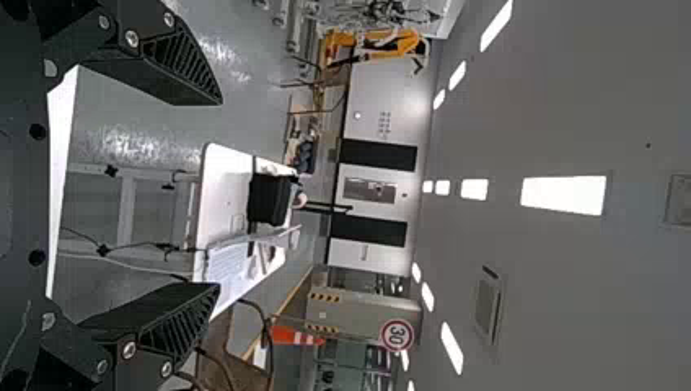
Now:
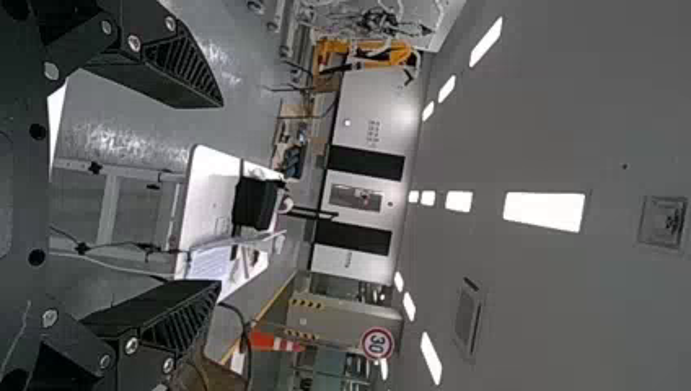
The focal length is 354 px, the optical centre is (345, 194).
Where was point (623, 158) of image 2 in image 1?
[646, 137]
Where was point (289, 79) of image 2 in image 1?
[297, 74]
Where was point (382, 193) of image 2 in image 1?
[395, 184]
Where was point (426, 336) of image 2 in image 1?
[446, 326]
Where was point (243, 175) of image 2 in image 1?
[256, 171]
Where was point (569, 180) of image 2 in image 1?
[589, 162]
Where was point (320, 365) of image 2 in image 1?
[341, 358]
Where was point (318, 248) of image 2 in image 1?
[334, 242]
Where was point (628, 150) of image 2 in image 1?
[651, 128]
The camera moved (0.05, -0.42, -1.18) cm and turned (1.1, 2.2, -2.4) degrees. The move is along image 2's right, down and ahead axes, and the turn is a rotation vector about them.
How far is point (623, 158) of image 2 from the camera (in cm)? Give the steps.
In image 1: (646, 137)
Lens distortion: small
With the camera's turn undone = (646, 137) rotated by (-1.1, -2.2, 2.4) degrees = (624, 158)
Parallax in x = 624 − 623 = 1 px, too small to triangulate
Depth ≈ 206.3 cm
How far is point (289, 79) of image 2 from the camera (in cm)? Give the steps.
In image 1: (297, 74)
Lens distortion: small
With the camera's turn undone = (297, 74) rotated by (-1.1, -2.2, 2.4) degrees = (288, 79)
Parallax in x = 288 − 289 = -1 px, too small to triangulate
Depth ≈ 475.5 cm
